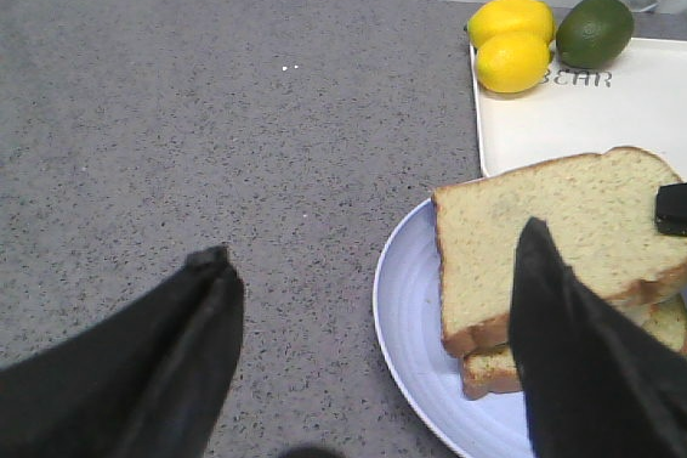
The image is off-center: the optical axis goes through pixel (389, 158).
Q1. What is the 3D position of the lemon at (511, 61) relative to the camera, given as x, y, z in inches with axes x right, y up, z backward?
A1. (4.3, 3.5, -21.1)

